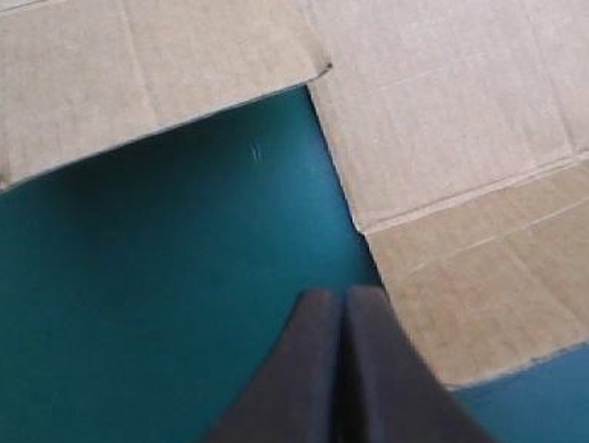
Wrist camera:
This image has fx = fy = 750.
In this image, the depth of the spot at x=579, y=370 is roughly two hundred forty-four millimetres.
The scene depth at the box at x=528, y=77 is two hundred forty-two millimetres.
The estimated depth of the spot at x=251, y=161 from the camera is two hundred fifty-two millimetres.
The straight-line distance between the box at x=528, y=77 and the spot at x=156, y=397 is one hundred sixty-one millimetres.
The scene depth at the spot at x=156, y=397 is two hundred fifty-seven millimetres.
The distance from the camera to the spot at x=360, y=158 comes out to two hundred forty-eight millimetres.
The z-distance from the camera to the spot at x=469, y=167 is two hundred forty-five millimetres.
